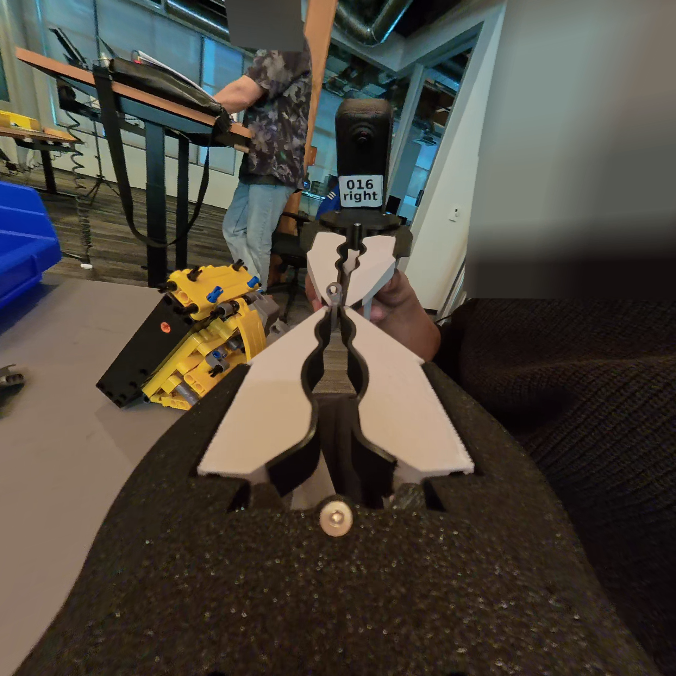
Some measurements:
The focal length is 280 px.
In camera coordinates, point (x=96, y=202) has a depth of 3.8 m.
In camera coordinates, point (x=75, y=418) has a depth of 0.2 m.
In camera coordinates, point (x=270, y=132) has a depth of 1.4 m.
In camera coordinates, point (x=29, y=26) has a depth of 4.3 m.
In camera coordinates, point (x=71, y=149) has a depth of 3.5 m.
